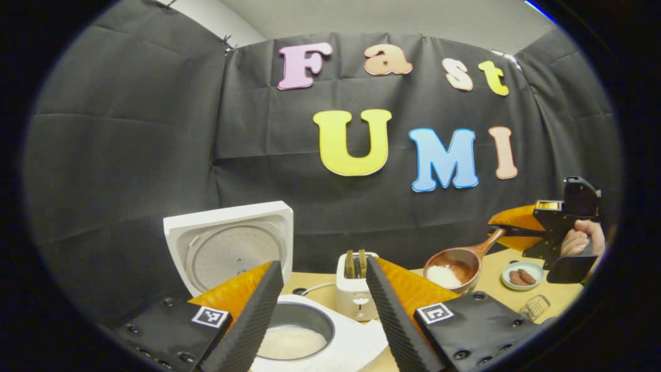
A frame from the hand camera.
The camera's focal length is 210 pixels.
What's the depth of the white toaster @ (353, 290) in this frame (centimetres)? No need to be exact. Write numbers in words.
Forty-five centimetres.
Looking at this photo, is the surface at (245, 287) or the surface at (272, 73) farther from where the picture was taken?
The surface at (272, 73).
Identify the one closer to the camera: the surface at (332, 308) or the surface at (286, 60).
The surface at (332, 308).
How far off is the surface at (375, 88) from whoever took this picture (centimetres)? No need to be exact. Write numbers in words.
Eighty-five centimetres.
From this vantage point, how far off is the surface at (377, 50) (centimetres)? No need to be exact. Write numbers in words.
Eighty-two centimetres.
